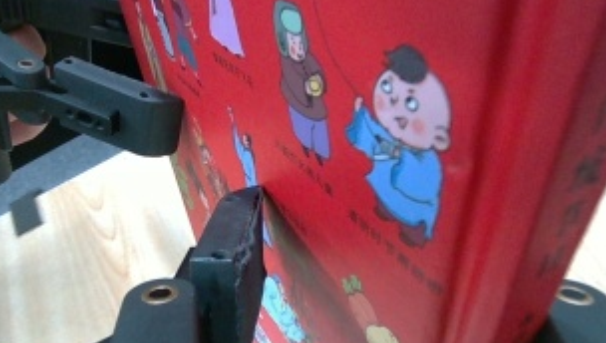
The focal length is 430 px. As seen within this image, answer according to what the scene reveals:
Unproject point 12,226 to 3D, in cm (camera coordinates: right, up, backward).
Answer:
(-23.6, -4.5, -34.8)

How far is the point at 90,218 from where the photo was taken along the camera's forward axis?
1.103ft

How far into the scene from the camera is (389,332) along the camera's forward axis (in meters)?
0.066

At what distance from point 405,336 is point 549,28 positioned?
0.045m

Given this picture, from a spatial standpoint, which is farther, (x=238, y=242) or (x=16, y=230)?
(x=16, y=230)

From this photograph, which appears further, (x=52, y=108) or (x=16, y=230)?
(x=16, y=230)

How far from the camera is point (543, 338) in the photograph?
0.200ft

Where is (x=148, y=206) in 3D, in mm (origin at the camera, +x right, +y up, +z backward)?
(-119, -27, -333)

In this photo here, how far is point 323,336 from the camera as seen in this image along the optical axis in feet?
0.307

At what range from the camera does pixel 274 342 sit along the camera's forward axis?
0.537 feet

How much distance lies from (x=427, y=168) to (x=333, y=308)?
0.046 m

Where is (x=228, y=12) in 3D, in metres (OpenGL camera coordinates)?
(-0.013, 0.028, -0.077)

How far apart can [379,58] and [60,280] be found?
0.319 m

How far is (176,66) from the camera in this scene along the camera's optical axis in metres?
0.133

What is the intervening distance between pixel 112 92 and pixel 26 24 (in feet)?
0.281

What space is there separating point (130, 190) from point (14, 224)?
97 millimetres

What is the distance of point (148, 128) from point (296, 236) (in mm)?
79

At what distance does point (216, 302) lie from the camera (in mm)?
71

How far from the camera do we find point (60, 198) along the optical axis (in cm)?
36.2

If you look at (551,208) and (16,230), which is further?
(16,230)

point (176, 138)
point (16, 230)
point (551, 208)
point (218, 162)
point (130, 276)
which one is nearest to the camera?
point (551, 208)

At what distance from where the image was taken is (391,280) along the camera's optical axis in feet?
0.196

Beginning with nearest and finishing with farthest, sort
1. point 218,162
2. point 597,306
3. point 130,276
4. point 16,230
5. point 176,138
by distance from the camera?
point 597,306, point 218,162, point 176,138, point 130,276, point 16,230
